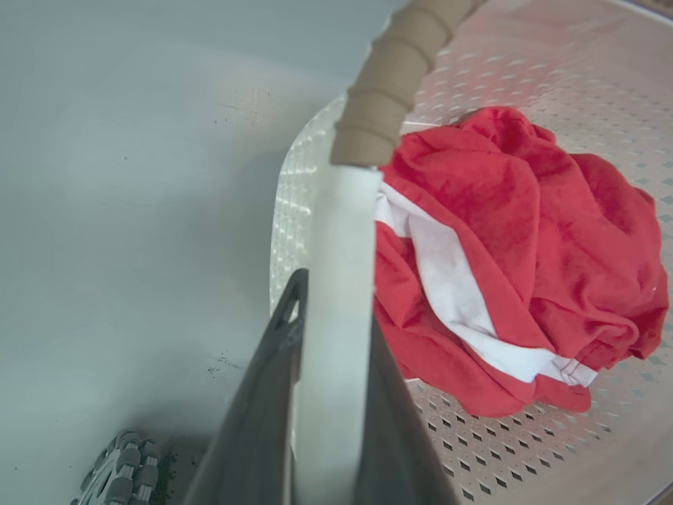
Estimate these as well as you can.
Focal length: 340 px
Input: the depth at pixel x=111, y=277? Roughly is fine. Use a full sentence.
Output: The distance between the lens and pixel x=111, y=277 is 0.32 m.
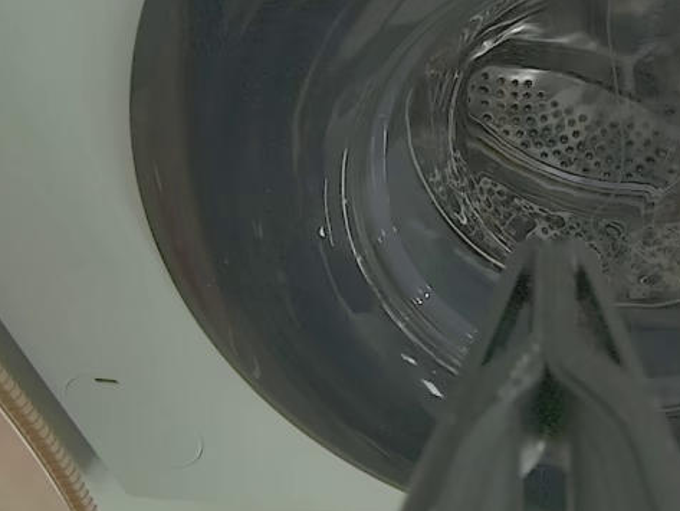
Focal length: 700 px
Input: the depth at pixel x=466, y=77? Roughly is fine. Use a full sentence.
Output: The distance between the lens and pixel x=466, y=77 is 0.37 m.
